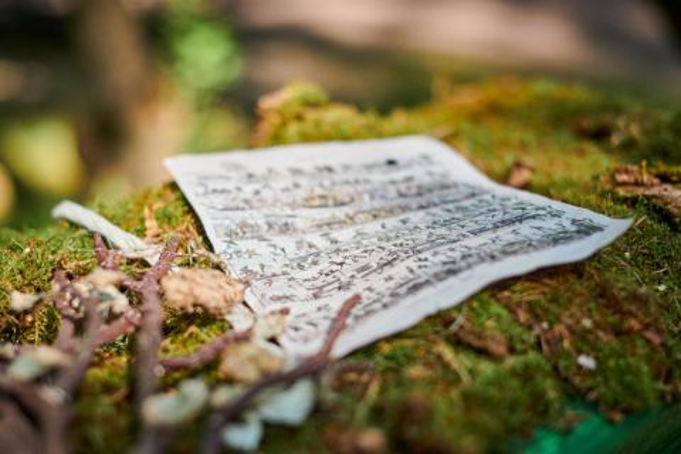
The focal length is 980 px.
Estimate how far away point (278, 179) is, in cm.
52.9
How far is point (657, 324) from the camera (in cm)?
39.9
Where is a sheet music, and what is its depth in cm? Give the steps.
Pixel: (375, 230)
Edges: (200, 217), (613, 239)
Size in the image = √((613 - 200)² + (239 - 217)²) = 414 px
Physical size ≈ 19.5 cm
Distance from the camera = focal length × physical size / size in the image = 980 × 19.5 / 414 = 46.2 cm
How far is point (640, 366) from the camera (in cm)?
38.0
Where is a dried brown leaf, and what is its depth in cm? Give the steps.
Pixel: (248, 362)
Edges: (220, 363), (284, 361)
Size in the image = √((284 - 220)² + (363 - 361)²) = 64 px
Physical size ≈ 2.3 cm
Distance from the camera = focal length × physical size / size in the image = 980 × 2.3 / 64 = 35.2 cm
